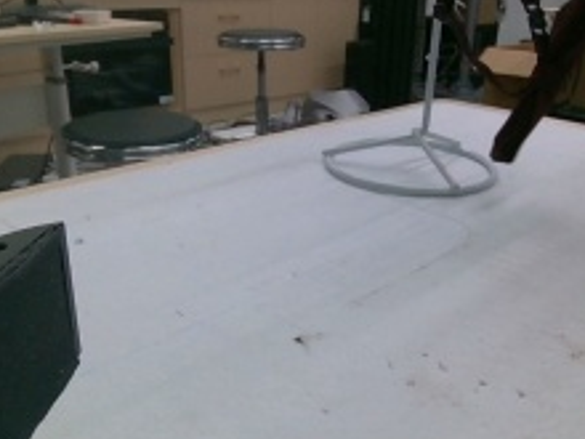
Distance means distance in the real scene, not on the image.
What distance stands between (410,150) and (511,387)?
32.0 centimetres

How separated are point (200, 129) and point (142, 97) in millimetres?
1688

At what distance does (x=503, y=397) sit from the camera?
0.702 ft

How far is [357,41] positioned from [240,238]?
3.27 metres

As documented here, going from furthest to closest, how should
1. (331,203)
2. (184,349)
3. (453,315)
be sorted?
(331,203), (453,315), (184,349)

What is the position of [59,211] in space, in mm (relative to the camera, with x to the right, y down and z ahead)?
(-149, -5, 369)

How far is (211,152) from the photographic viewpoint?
1.623 feet

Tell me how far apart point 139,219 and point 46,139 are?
2.38 metres

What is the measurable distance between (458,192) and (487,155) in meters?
0.11

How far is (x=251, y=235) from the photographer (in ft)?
1.12

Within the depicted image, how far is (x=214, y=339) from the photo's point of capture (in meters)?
0.24

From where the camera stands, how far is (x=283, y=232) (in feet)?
1.14

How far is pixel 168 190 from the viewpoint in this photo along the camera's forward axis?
407 millimetres

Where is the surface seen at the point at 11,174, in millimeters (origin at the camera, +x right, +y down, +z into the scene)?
(-1087, -175, 2229)

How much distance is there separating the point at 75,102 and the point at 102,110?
137mm

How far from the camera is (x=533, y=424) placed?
0.20 meters

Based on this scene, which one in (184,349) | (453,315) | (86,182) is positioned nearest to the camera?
(184,349)

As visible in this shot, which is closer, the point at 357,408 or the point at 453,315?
the point at 357,408

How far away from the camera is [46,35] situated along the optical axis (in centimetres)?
138.7

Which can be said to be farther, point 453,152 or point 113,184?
point 453,152

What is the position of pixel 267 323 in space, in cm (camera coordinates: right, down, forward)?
(-1.1, 4.6, 25.8)

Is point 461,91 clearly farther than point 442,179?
Yes

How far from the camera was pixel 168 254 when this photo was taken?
0.32m
